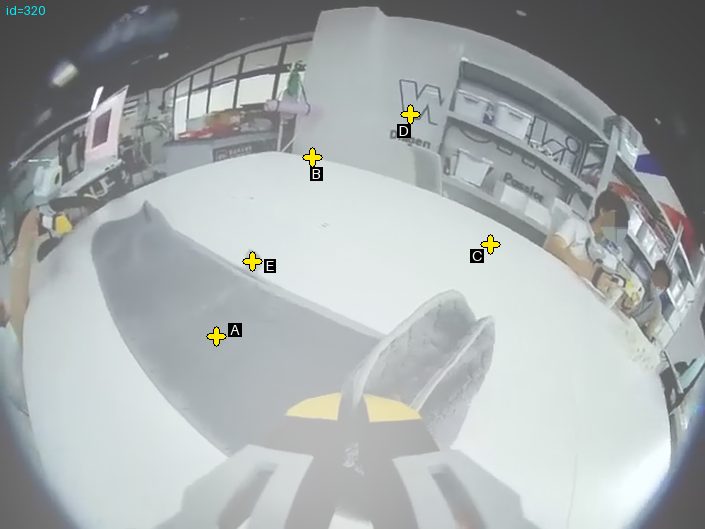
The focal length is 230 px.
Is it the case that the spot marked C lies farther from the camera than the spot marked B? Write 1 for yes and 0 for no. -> 0
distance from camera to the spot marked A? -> Looks like 17.9 cm.
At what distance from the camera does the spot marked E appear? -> Roughly 28.9 cm from the viewpoint.
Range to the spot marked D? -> The spot marked D sits about 185.5 cm away.
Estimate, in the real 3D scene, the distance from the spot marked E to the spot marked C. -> Estimated: 54.4 cm.
